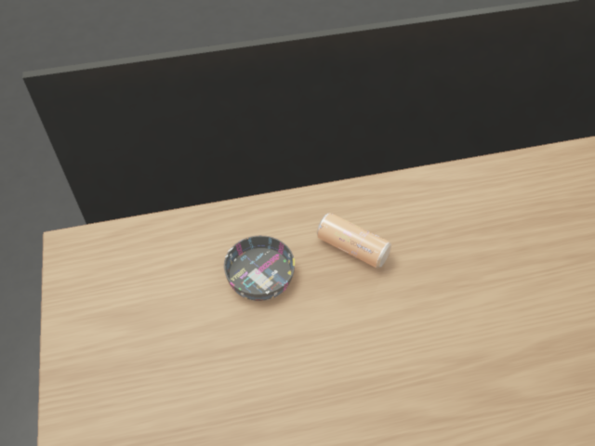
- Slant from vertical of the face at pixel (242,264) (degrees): 90
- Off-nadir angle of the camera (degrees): 38
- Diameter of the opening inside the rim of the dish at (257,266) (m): 0.122
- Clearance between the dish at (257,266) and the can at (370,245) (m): 0.062
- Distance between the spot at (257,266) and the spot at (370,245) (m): 0.210
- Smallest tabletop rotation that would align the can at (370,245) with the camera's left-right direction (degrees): 33
